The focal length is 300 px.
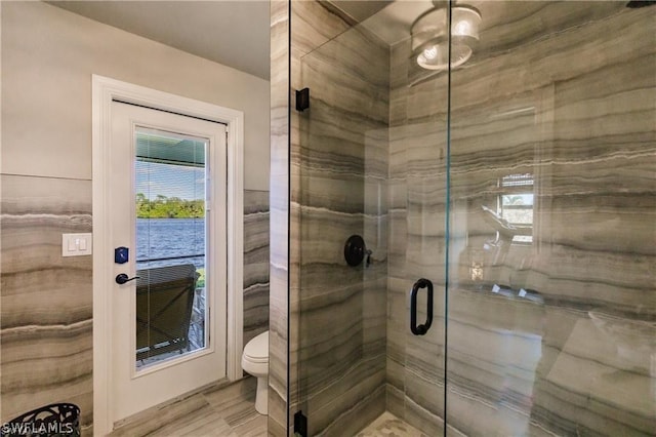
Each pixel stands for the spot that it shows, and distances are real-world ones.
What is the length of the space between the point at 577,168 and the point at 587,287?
0.49 meters

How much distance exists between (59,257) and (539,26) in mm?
2613

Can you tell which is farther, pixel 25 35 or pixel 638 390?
pixel 25 35

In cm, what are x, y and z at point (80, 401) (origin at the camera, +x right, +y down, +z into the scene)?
(-137, 101, 168)

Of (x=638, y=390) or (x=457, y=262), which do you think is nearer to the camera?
(x=638, y=390)

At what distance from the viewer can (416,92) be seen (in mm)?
1731

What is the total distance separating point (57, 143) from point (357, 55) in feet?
5.44

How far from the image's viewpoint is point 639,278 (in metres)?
1.13

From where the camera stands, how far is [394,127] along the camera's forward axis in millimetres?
1804

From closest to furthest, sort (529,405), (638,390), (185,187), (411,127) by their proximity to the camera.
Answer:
(638,390) → (529,405) → (411,127) → (185,187)

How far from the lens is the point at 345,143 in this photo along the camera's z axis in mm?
1613

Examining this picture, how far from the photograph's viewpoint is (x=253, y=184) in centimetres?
237

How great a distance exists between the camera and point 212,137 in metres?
2.20

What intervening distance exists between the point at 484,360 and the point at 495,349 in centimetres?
9

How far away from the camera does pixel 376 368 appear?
1819 millimetres

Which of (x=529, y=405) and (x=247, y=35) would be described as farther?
(x=247, y=35)

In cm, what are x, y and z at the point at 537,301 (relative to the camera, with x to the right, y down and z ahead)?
(96, 38, 139)

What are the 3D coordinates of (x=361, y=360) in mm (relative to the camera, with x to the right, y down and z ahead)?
(192, 820, 1751)

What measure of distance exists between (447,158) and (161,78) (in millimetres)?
1839

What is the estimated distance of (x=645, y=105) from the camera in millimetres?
1121

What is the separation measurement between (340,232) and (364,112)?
689 millimetres

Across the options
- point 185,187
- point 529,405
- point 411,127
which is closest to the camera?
point 529,405

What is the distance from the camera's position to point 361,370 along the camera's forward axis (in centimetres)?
175
